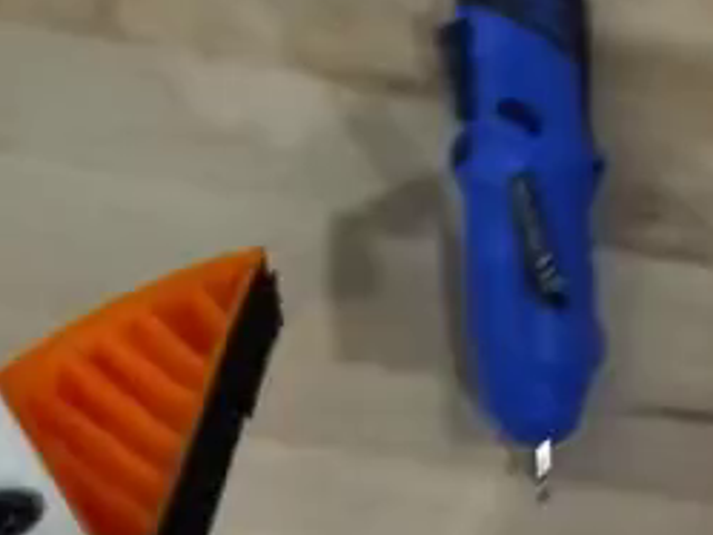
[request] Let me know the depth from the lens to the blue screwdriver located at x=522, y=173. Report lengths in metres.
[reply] 0.359 metres
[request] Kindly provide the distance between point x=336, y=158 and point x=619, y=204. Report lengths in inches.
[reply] 4.4 inches
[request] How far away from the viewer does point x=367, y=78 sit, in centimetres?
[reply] 40.1 centimetres
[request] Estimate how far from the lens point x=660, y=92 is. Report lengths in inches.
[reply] 15.7 inches
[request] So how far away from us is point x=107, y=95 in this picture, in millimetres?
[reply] 404 millimetres
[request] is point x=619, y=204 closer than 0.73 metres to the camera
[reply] yes
